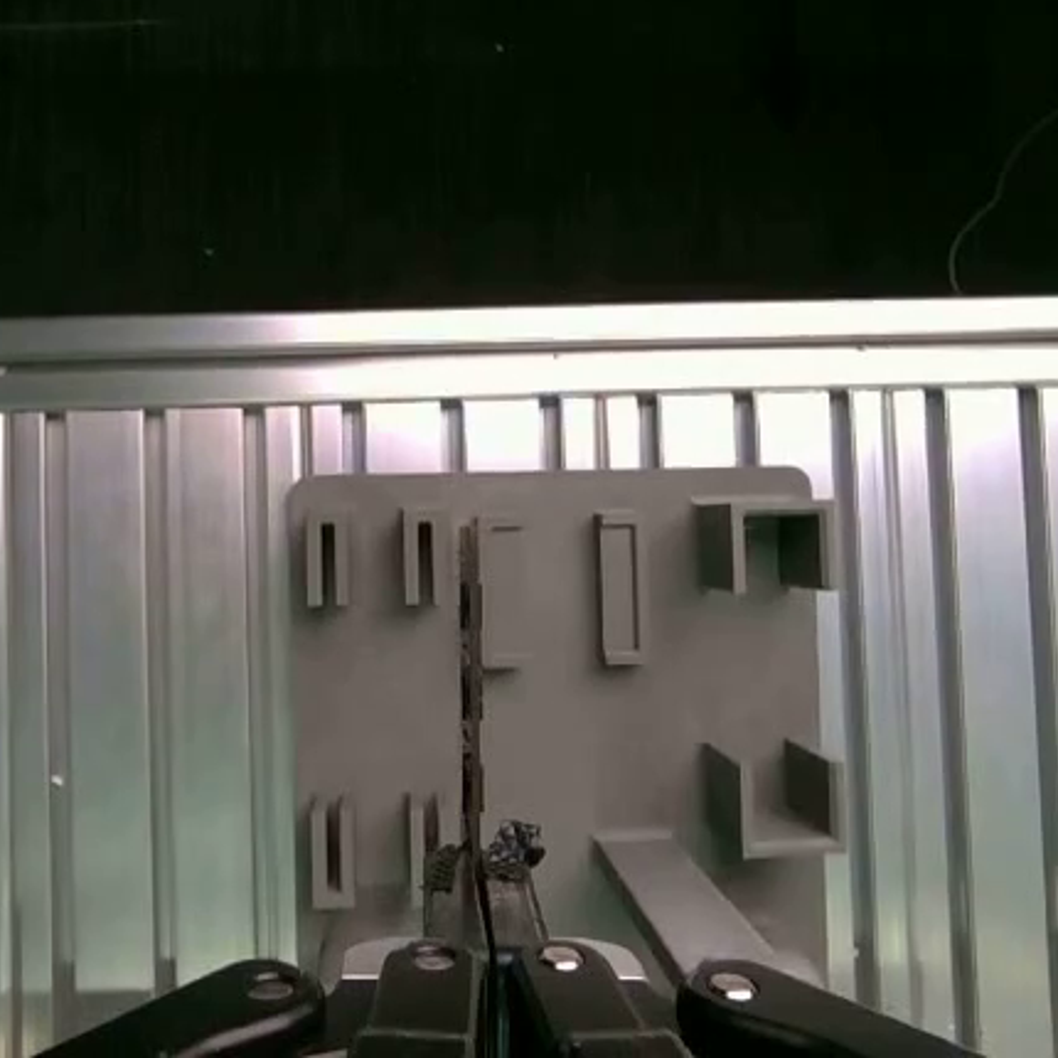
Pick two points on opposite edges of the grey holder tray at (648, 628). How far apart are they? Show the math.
True size ≈ 20.5 cm
Opposite edges: (295, 730), (817, 719)
Apparent size = √((817 - 295)² + (730 - 719)²) = 522 px
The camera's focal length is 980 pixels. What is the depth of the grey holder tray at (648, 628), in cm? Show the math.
Distance from the camera = focal length × true size / apparent size = 980 × 20.5 / 522 = 38.5 cm
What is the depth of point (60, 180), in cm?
115.5
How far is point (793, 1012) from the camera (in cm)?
9.6
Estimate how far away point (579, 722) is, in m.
0.381
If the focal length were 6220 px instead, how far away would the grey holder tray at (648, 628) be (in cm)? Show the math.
Distance from the camera = focal length × true size / apparent size = 6220 × 20.5 / 522 = 244.3 cm
